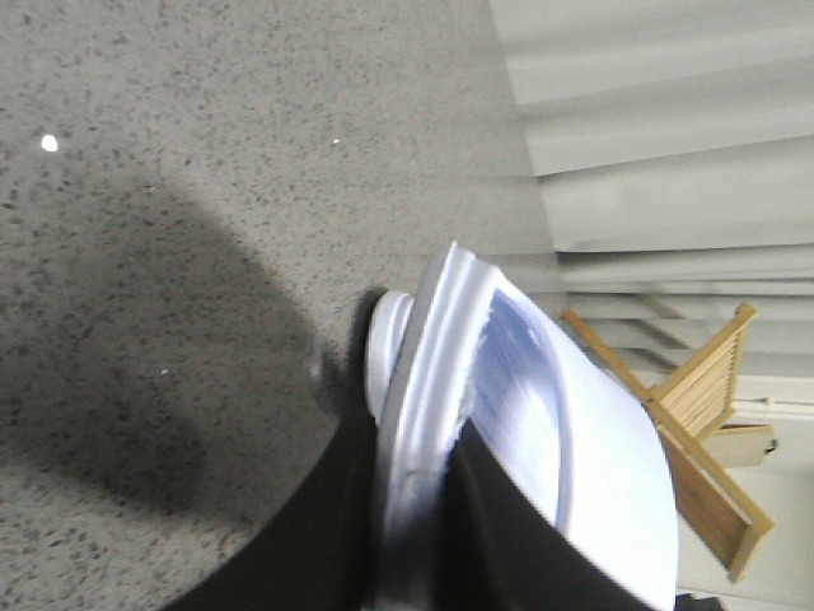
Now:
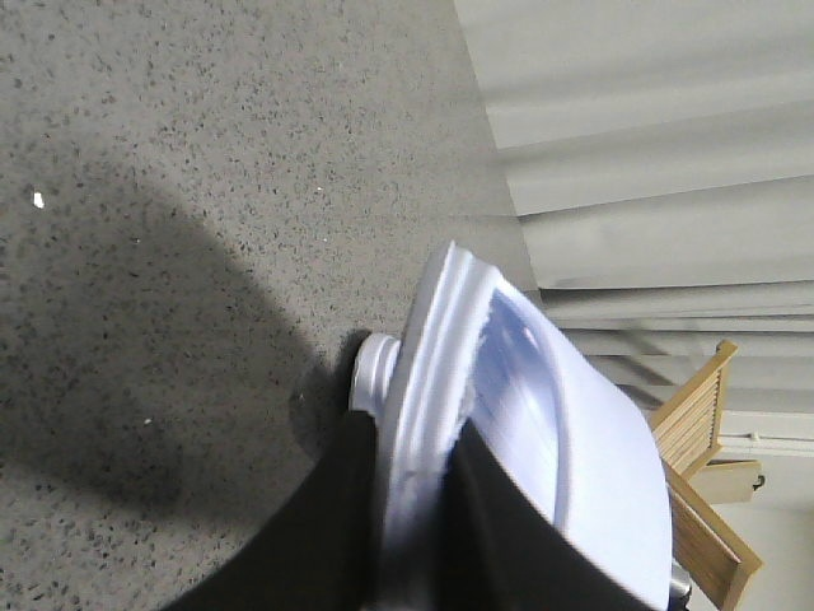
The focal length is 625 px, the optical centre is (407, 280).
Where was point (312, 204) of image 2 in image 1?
[328, 156]
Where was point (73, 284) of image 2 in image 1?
[86, 231]
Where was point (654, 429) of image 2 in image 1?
[667, 395]
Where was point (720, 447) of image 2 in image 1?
[734, 411]
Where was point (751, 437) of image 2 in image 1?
[766, 401]
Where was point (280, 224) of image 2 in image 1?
[296, 176]
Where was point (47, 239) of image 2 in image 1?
[59, 185]
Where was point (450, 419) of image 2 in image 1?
moved
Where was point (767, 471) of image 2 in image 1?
[781, 436]
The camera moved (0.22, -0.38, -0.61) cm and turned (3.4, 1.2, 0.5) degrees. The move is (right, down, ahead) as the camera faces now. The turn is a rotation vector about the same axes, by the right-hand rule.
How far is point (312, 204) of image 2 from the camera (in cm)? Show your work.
Same point in image 1: (328, 156)
Lens distortion: small
Corrected for the turn = (328, 156) rotated by (-3.4, -1.2, -0.5) degrees = (315, 195)
Shift in y = 195 - 204 = -9 px, too small to triangulate
Depth by eye ≈ 32.6 cm
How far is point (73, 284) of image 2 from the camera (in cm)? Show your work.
Same point in image 1: (86, 231)
Lens distortion: small
Corrected for the turn = (86, 231) rotated by (-3.4, -1.2, -0.5) degrees = (70, 271)
Shift in y = 271 - 284 = -13 px
Pixels from centre = 271 - 280 = -9 px
Depth = (focal length · move down - pixels from centre · move ahead) / shift = (625 · (-0.38) - (-9) · (-0.61)) / (-13) = (-237.5 - 5.49) / (-13) = -242.99 / (-13) = 18.7 cm
